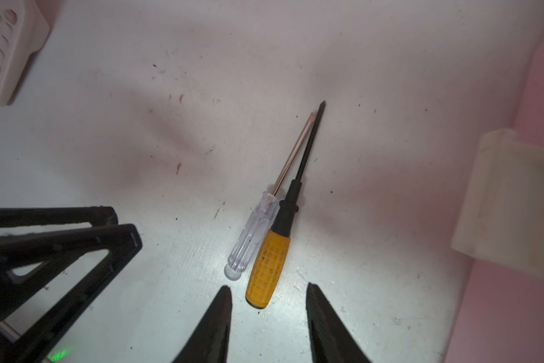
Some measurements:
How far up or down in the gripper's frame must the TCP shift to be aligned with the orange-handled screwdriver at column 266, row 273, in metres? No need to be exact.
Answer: The gripper should go 0.04 metres down.
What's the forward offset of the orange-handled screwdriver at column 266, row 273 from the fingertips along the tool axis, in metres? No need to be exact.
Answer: The orange-handled screwdriver at column 266, row 273: 0.05 metres.
